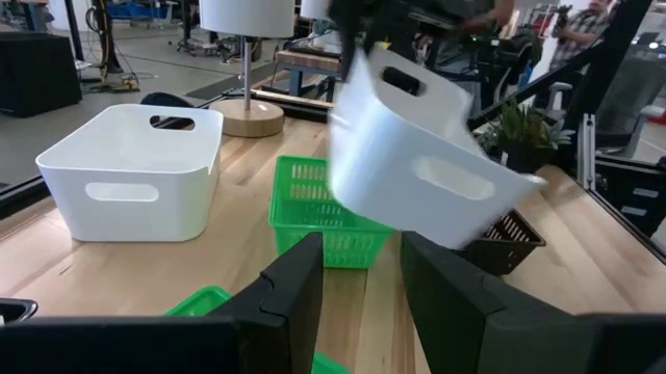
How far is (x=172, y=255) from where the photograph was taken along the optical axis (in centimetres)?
32.7

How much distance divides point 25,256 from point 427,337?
37.2cm

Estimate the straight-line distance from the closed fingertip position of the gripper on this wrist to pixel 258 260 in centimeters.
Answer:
25.2

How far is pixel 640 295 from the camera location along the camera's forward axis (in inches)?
14.14

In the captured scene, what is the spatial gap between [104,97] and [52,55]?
1.833 ft

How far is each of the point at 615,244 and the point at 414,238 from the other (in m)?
0.500

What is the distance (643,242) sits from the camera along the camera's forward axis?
18.19 inches

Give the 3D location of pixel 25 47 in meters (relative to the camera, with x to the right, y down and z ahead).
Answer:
(-2.502, -1.151, 2.694)

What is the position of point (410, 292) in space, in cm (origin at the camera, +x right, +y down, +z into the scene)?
(2.1, 2.9, 9.5)

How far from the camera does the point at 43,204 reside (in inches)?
14.74

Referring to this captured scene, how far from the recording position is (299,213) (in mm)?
410

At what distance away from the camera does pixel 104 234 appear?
32.6 cm

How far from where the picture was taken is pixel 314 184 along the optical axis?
42.2 centimetres

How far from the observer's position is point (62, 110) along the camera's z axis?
296.1 centimetres

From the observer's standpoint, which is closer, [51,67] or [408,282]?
[408,282]

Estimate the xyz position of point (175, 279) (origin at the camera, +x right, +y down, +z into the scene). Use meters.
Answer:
(-0.142, 0.080, 0.297)

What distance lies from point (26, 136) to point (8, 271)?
2940mm

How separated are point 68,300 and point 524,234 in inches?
16.59

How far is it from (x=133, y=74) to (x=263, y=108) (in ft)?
12.777

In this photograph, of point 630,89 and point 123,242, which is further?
point 630,89

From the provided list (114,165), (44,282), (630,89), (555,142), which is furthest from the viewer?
(630,89)

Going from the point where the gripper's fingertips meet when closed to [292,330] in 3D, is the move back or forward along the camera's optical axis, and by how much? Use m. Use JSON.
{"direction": "back", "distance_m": 0.051}

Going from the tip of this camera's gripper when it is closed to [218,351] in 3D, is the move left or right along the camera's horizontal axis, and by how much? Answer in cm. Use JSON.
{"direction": "left", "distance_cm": 2.2}

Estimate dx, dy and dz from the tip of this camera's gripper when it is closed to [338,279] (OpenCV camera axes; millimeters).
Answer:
(-7, 68, 214)

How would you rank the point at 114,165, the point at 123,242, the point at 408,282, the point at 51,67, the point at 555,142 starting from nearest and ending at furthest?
the point at 408,282 → the point at 123,242 → the point at 114,165 → the point at 555,142 → the point at 51,67

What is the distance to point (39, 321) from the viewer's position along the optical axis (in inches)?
1.33

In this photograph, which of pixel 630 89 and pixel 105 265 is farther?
pixel 630 89
